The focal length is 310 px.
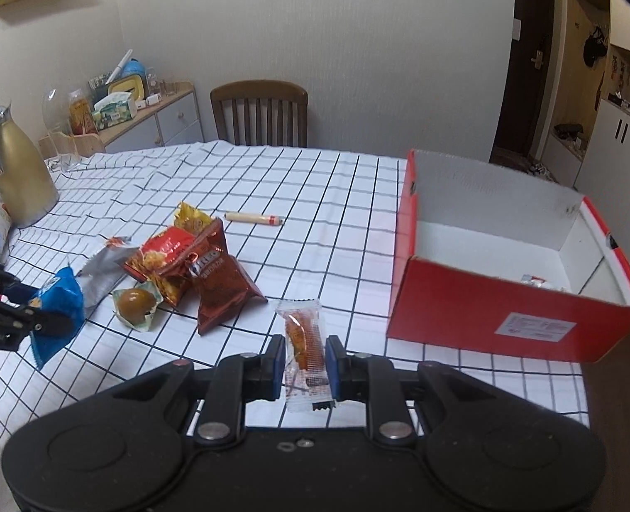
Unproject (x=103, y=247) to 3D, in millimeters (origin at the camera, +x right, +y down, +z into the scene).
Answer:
(-263, -13, 321)

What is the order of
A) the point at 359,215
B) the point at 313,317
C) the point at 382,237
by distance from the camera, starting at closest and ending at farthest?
the point at 313,317 < the point at 382,237 < the point at 359,215

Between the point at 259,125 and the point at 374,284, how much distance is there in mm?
1100

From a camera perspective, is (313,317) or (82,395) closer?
(313,317)

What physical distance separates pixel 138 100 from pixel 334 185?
3.336 ft

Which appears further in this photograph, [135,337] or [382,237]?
[382,237]

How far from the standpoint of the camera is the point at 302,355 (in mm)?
129

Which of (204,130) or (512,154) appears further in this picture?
(512,154)

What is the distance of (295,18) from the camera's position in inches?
36.28

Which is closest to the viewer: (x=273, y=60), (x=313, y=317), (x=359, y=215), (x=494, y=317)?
(x=313, y=317)

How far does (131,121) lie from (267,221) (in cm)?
80.9

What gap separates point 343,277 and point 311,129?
3.435 ft

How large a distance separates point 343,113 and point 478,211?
940 millimetres

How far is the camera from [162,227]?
435 mm

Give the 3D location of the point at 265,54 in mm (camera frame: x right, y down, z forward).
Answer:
(-189, -809, 1035)

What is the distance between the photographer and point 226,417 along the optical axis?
2.33 inches

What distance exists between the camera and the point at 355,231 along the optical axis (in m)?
0.417

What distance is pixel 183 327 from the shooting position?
0.305 m

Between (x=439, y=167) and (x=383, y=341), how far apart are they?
23.4cm

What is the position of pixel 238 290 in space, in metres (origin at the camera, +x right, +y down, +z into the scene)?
(-0.077, 0.034, 0.300)

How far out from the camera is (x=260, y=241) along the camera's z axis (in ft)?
1.327

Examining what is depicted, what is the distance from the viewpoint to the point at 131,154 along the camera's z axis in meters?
0.670

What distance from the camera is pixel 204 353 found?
0.926 feet
